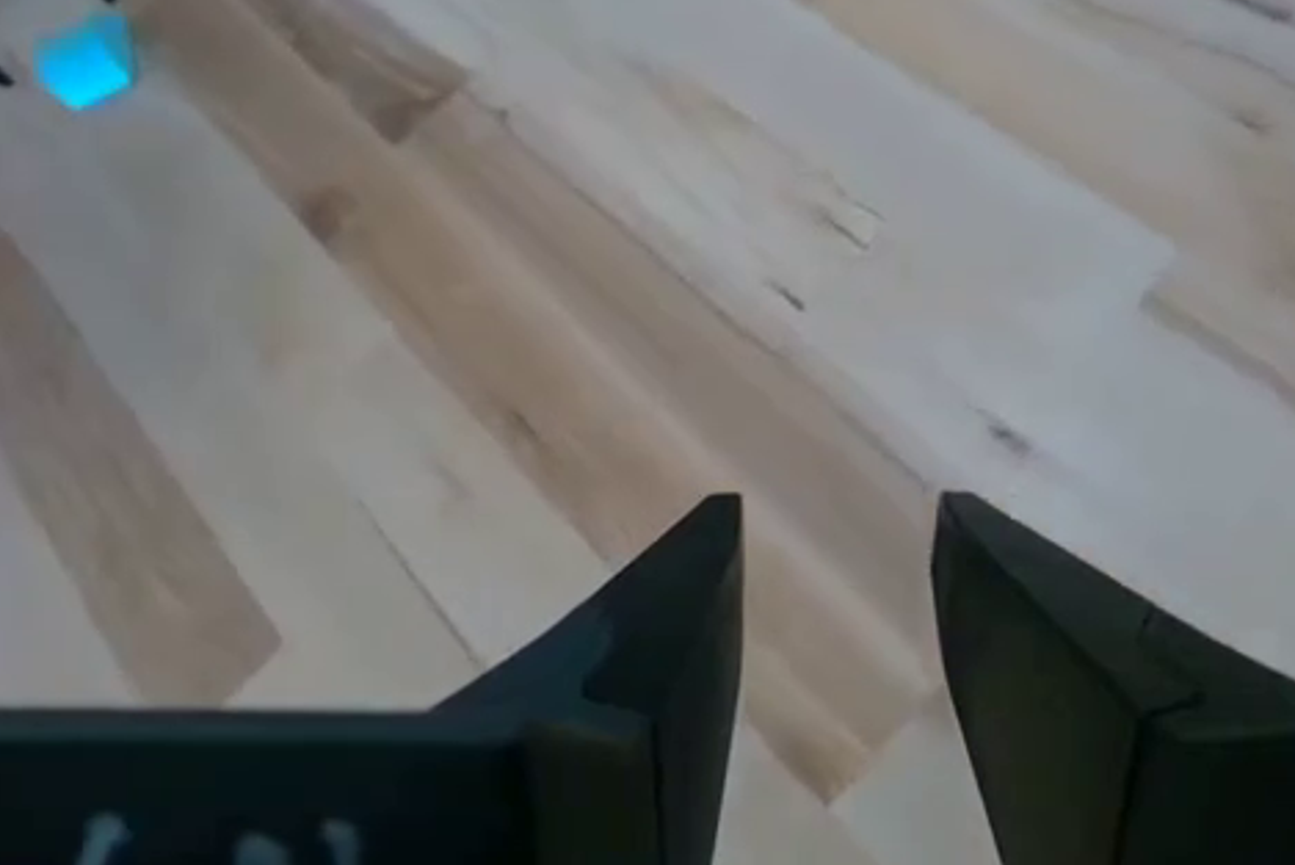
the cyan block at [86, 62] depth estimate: 37cm
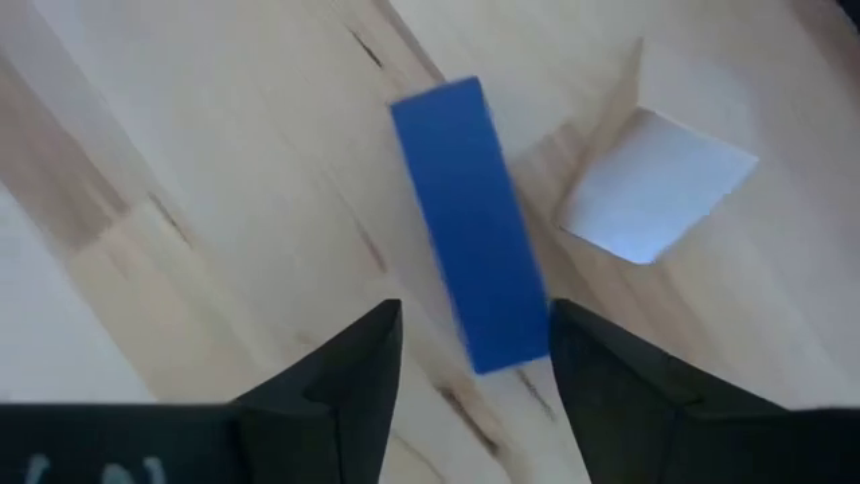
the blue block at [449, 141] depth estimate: 11cm
